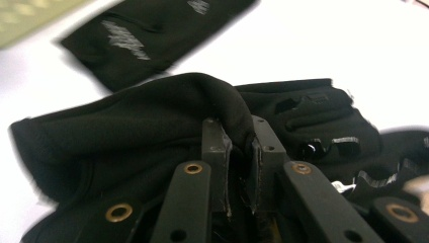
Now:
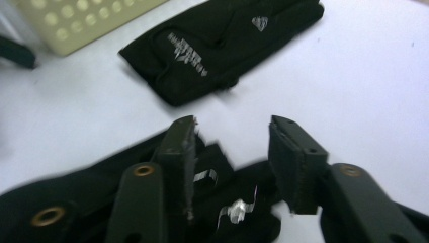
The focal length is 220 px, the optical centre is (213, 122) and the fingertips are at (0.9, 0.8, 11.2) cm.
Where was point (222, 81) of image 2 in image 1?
[159, 64]
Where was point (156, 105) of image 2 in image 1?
[99, 92]
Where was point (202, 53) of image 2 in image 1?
[141, 38]
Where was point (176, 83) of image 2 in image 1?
[116, 69]
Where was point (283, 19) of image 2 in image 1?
[219, 1]
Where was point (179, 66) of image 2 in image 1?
[119, 53]
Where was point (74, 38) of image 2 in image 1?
[12, 30]
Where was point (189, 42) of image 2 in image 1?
[129, 28]
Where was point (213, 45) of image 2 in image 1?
[151, 30]
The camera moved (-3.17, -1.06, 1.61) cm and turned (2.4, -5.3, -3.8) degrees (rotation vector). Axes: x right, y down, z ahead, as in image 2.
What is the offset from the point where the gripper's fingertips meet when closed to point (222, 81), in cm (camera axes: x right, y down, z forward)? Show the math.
Same point in image 1: (159, 64)
Lens distortion: small
With the camera's turn undone = (159, 64) rotated by (-2.4, 5.3, 3.8) degrees = (184, 72)
Shift in x = 184 - 222 = -38 px
Pixels from centre = 184 - 213 = -29 px
Depth = (focal length · move right - pixels from centre · move ahead) / shift = (220 · (-3.17) - (-29) · 1.61) / (-38) = (-697.4 - (-46.69)) / (-38) = -650.71 / (-38) = 17.1 cm
Right of the camera = (x - centre x) · depth / focal length = (222 - 213) · 17.1 / 220 = 0.7 cm
Down from the camera = (y - centre y) · depth / focal length = (81 - 122) · 17.1 / 220 = -3.2 cm
Offset = (right, down, depth) - fingertips = (0.7, -3.2, 17.1) - (0.9, 0.8, 11.2) = (-0.2, -4.0, 5.9) cm
Would the fingertips close on that exact spot? no
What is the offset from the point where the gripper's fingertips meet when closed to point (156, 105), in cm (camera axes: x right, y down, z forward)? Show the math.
Same point in image 1: (99, 92)
Lens distortion: small
With the camera's turn undone = (99, 92) rotated by (-2.4, 5.3, 3.8) degrees = (126, 96)
Shift in x = 126 - 156 = -30 px
Pixels from centre = 126 - 213 = -87 px
Depth = (focal length · move right - pixels from centre · move ahead) / shift = (220 · (-3.17) - (-87) · 1.61) / (-30) = (-697.4 - (-140.07)) / (-30) = -557.33 / (-30) = 18.6 cm
Right of the camera = (x - centre x) · depth / focal length = (156 - 213) · 18.6 / 220 = -4.8 cm
Down from the camera = (y - centre y) · depth / focal length = (105 - 122) · 18.6 / 220 = -1.4 cm
Offset = (right, down, depth) - fingertips = (-4.8, -1.4, 18.6) - (0.9, 0.8, 11.2) = (-5.7, -2.2, 7.4) cm
Would the fingertips close on that exact spot? no
